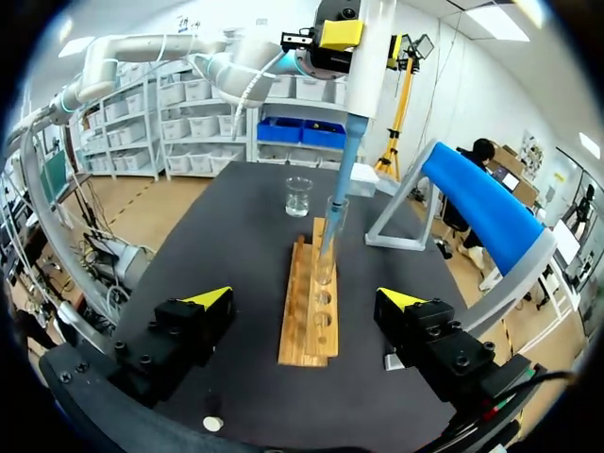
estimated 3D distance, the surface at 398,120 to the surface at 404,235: 1538mm.
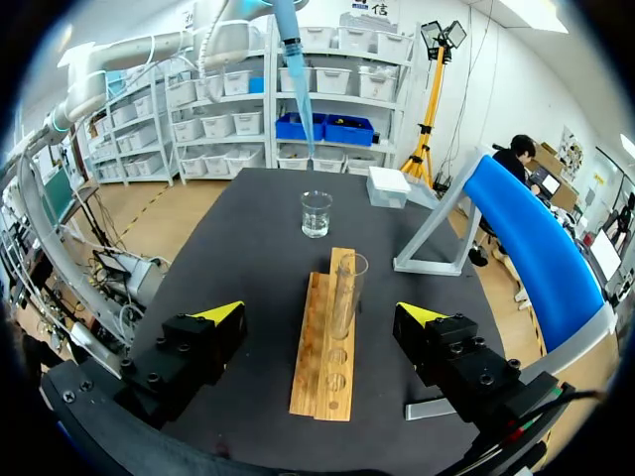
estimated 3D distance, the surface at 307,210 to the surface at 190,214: 1757mm.
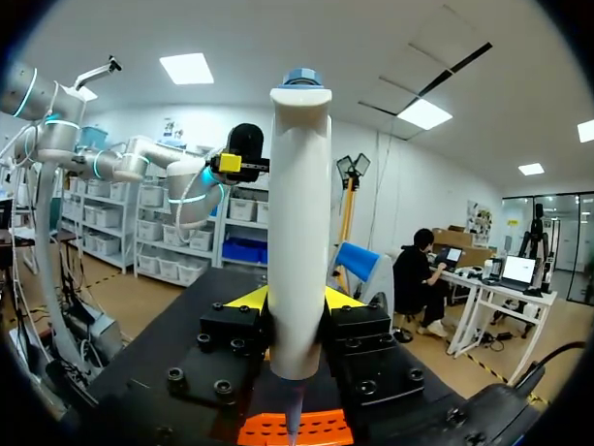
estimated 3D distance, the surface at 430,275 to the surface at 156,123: 4171mm.
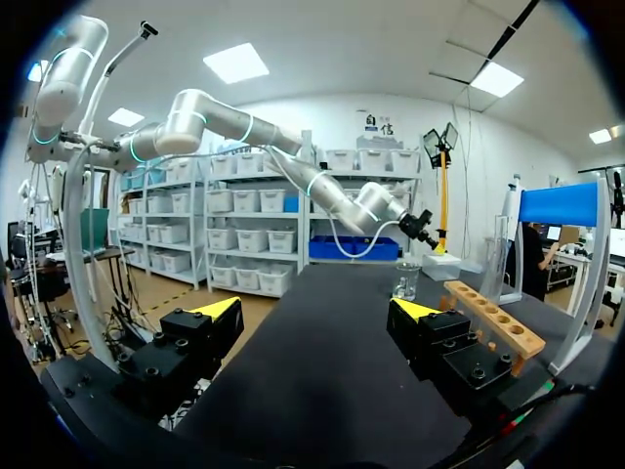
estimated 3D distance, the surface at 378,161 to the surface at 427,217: 1410mm.
